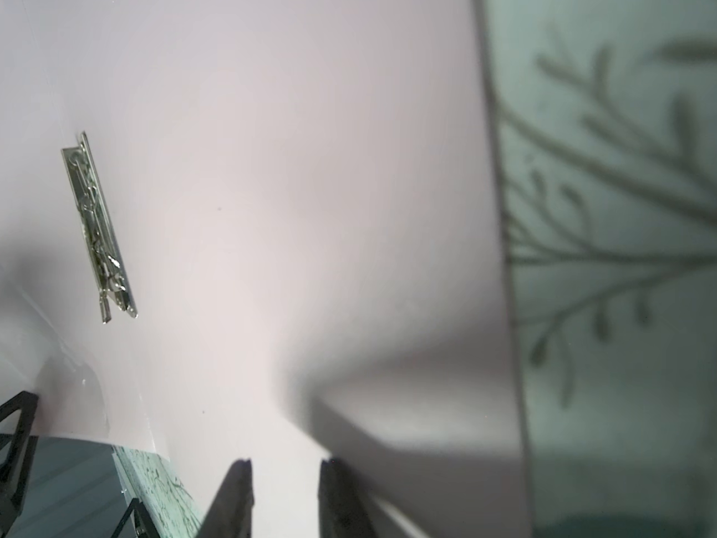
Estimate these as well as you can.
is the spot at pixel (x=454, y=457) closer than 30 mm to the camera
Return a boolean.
false
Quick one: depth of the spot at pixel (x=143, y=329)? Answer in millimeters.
180 mm
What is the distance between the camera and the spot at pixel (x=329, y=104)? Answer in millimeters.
57 mm
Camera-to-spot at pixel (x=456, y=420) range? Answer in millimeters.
65 mm
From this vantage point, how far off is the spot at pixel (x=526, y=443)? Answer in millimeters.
58 mm
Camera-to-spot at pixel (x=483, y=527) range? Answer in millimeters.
67 mm
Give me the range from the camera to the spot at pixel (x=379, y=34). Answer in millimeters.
50 mm
